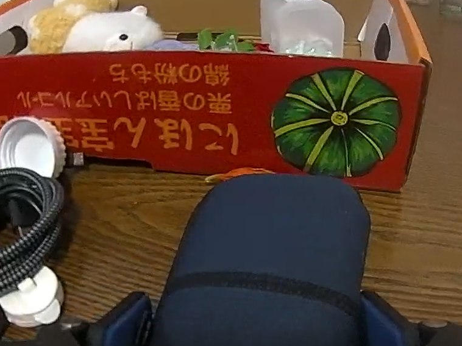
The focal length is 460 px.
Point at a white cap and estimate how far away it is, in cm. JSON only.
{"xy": [31, 144], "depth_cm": 23.1}
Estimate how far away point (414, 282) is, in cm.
18.1
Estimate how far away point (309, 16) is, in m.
0.276
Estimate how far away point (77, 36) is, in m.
0.333
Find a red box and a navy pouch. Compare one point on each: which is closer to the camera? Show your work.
Red box: pixel (345, 116), depth ≈ 20.3 cm
Navy pouch: pixel (258, 317), depth ≈ 12.2 cm
Compare the depths: 12.2 < 20.3
Closer: navy pouch
